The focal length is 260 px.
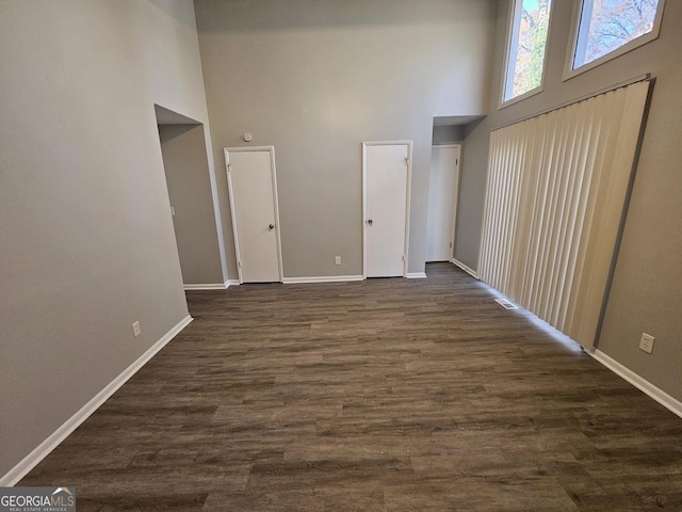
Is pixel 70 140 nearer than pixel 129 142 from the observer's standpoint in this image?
Yes

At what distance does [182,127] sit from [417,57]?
3.24m

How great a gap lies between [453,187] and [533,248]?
2.12 m

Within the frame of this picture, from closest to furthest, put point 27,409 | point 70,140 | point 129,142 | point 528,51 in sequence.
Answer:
1. point 27,409
2. point 70,140
3. point 129,142
4. point 528,51

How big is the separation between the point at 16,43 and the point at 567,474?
12.1ft

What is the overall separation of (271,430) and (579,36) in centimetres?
391

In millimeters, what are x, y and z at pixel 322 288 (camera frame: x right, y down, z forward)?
(-277, 482, 3885)

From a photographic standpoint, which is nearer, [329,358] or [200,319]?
[329,358]

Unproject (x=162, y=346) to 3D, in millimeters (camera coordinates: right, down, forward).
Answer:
(-1729, 872, 2535)

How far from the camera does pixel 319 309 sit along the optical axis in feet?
10.5

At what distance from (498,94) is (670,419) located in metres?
3.58

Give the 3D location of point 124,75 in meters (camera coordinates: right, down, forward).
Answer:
(-1.79, -1.49, 2.16)

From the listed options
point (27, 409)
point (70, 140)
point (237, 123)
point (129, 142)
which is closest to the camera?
point (27, 409)

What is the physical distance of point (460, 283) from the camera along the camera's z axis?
12.8ft

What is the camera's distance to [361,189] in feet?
12.7

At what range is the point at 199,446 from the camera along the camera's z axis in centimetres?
151

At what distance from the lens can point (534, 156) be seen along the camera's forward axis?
2.74 metres

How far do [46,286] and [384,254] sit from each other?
11.6 feet

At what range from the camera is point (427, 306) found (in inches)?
126

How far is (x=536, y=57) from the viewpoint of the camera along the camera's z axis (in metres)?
2.79

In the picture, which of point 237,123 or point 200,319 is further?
point 237,123

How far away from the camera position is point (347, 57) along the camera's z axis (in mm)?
3467

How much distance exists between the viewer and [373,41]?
11.2ft
